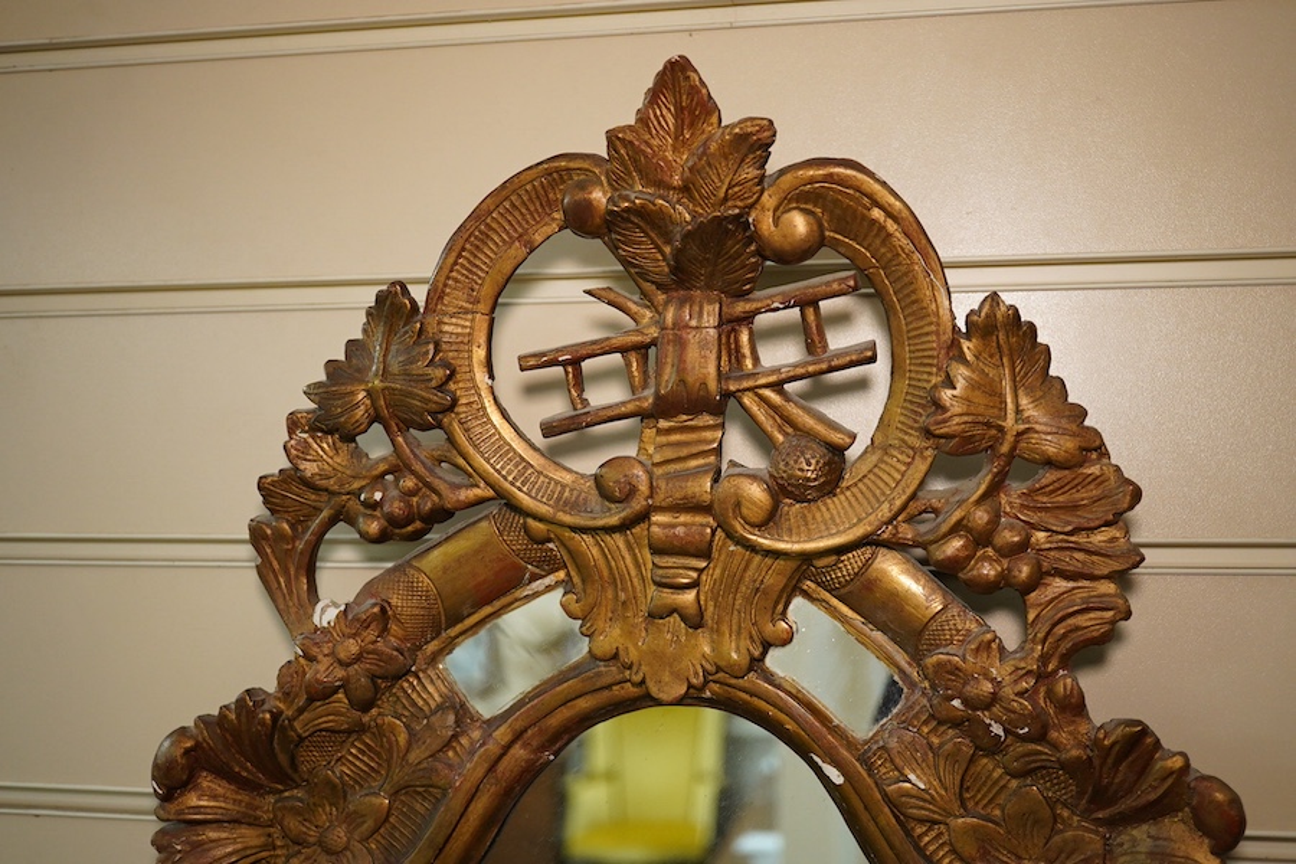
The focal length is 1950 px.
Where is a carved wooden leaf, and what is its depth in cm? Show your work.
Position in the image: (1008, 395)
Endpoints: (964, 336), (1064, 467)
Size in the image = √((1064 - 964)² + (467 - 336)²) = 165 px
Actual size ≈ 8.7 cm
Depth = focal length × actual size / size in the image = 1950 × 8.7 / 165 = 102.8 cm
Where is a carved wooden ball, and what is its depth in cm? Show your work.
Position in the image: (805, 468)
Endpoints: (769, 467), (844, 468)
Size in the image = √((844 - 769)² + (468 - 467)²) = 75 px
Actual size ≈ 4.0 cm
Depth = focal length × actual size / size in the image = 1950 × 4.0 / 75 = 104.0 cm
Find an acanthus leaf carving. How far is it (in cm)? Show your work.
Position in the image: (1073, 497)
Endpoints: (1004, 507), (1139, 490)
Size in the image = √((1139 - 1004)² + (507 - 490)²) = 136 px
Actual size ≈ 7.2 cm
Depth = focal length × actual size / size in the image = 1950 × 7.2 / 136 = 103.2 cm
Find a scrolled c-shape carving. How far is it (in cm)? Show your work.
Position in the image: (915, 353)
Endpoints: (837, 549), (869, 172)
Size in the image = √((869 - 837)² + (549 - 172)²) = 378 px
Actual size ≈ 20.3 cm
Depth = focal length × actual size / size in the image = 1950 × 20.3 / 378 = 104.7 cm
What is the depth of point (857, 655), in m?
1.073
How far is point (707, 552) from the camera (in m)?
1.067
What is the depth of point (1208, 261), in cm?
117.6
